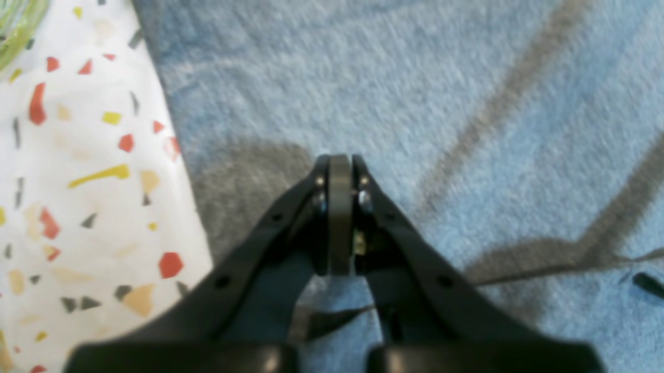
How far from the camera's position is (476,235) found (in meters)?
0.138

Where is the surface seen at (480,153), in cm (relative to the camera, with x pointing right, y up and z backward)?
(7.0, 1.7, -13.7)

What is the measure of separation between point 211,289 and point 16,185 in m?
0.154

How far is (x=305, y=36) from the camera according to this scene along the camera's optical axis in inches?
5.42

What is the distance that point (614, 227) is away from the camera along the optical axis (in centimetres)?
13.7

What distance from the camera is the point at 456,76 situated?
0.138 metres

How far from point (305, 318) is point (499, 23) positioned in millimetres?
174

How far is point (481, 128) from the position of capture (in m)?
0.138

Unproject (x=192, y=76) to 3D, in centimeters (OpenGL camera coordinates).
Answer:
(-7.0, 5.5, -13.7)

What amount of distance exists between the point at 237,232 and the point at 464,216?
0.360ft

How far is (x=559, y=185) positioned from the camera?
0.453ft

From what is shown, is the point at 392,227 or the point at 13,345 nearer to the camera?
the point at 392,227

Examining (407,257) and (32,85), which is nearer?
(407,257)

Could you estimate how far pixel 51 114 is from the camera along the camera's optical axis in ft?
0.450

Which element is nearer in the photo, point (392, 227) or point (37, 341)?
point (392, 227)

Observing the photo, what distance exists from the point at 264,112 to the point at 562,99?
14.8cm

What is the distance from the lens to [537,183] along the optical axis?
0.452 feet

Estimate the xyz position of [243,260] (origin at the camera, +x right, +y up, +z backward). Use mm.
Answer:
(-23, -18, -70)

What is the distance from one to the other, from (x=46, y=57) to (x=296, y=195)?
15.5cm

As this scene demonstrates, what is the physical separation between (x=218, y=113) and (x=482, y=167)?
0.431 ft

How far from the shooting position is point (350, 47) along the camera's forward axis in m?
0.138
